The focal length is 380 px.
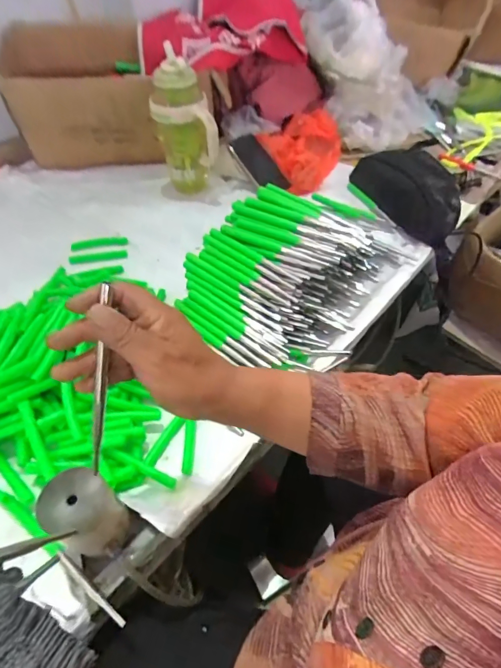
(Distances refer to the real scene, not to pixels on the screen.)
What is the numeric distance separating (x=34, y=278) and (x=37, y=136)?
309 millimetres

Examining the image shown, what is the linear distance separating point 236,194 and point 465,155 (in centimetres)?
57.0

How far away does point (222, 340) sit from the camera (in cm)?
54.9

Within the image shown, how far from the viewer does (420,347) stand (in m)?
1.230

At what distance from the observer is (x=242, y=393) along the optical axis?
295mm

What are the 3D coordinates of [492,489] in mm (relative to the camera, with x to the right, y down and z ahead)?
(146, 94, 230)

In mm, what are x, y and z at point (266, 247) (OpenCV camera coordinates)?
(23, -129, 573)

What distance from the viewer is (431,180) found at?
838mm

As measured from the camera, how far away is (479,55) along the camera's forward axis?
3.943ft

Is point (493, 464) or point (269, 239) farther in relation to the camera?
point (269, 239)

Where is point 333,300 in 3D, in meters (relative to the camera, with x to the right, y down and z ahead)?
(0.142, -0.056, 0.650)

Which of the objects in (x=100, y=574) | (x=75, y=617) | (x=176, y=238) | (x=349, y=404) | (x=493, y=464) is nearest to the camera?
(x=493, y=464)

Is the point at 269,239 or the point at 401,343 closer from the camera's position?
the point at 269,239

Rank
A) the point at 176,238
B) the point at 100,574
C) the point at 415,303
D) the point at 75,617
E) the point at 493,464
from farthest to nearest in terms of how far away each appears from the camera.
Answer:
the point at 415,303 > the point at 176,238 > the point at 100,574 > the point at 75,617 > the point at 493,464

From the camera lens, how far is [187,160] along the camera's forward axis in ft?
2.656

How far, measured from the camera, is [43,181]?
0.830 m

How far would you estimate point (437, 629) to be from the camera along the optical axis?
0.205 metres

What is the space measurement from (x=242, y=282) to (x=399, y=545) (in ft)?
1.277

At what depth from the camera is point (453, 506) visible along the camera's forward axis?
0.817 ft

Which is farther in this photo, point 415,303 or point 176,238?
point 415,303

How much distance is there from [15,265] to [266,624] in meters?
0.802

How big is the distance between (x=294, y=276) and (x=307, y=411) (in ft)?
0.915

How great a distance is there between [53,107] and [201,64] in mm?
318
